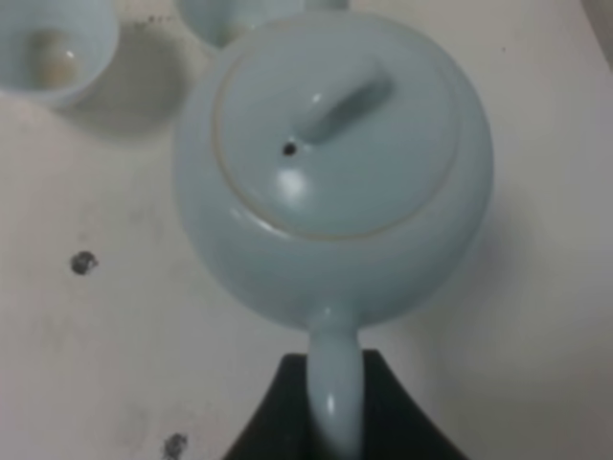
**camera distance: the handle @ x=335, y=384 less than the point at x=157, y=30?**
Yes.

